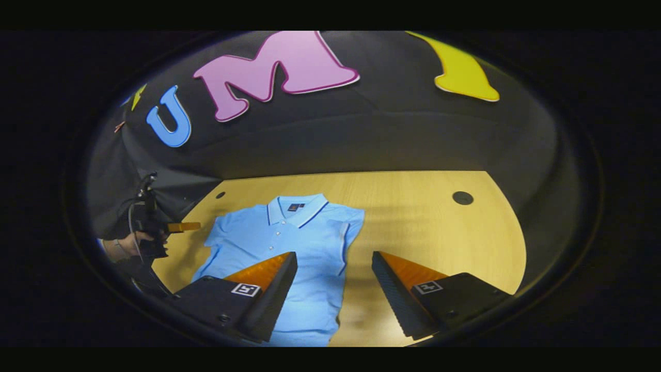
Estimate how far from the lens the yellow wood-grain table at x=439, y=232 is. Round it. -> Estimated at 26 cm.
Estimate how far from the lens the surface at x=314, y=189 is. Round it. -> Estimated at 47 cm.
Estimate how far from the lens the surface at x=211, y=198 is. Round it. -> Estimated at 57 cm.
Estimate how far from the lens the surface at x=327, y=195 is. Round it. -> Estimated at 44 cm.
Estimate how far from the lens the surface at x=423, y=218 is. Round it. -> Estimated at 30 cm.
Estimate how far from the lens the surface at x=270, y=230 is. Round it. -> Estimated at 36 cm.
